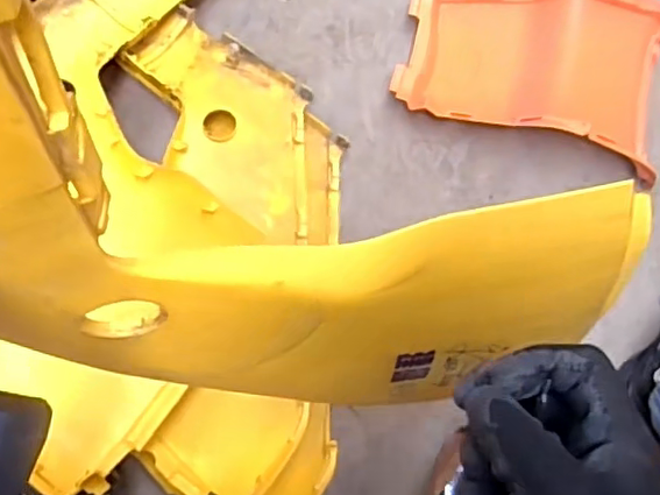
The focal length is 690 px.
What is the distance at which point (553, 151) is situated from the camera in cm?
91.7

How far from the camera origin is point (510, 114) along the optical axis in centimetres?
90.1

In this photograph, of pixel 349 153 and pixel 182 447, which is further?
pixel 349 153

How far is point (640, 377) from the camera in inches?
30.66

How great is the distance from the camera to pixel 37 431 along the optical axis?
11.48 inches

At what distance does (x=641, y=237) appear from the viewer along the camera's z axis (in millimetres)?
445

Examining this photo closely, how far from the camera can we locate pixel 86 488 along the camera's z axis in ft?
2.08

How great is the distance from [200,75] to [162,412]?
1.408ft

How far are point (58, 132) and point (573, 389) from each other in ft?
0.78

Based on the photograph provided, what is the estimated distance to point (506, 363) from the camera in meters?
0.31

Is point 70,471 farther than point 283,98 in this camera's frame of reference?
No

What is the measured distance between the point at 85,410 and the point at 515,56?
69.2 cm

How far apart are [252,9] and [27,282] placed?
29.35 inches

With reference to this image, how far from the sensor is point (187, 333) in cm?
40.1

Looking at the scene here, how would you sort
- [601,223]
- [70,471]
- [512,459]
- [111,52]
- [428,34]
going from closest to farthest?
[512,459]
[601,223]
[70,471]
[111,52]
[428,34]

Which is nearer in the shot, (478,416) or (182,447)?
(478,416)

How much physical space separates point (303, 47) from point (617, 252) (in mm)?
629

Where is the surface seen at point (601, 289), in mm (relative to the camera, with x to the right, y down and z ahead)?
(182, 28, 461)

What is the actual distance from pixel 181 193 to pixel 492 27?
1.591ft

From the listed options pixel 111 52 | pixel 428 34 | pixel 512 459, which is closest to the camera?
pixel 512 459

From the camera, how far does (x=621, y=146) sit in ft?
2.89

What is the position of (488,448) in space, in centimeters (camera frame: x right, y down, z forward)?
(6.7, 8.6, 29.0)

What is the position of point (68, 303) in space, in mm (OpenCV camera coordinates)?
(-128, 27, 334)
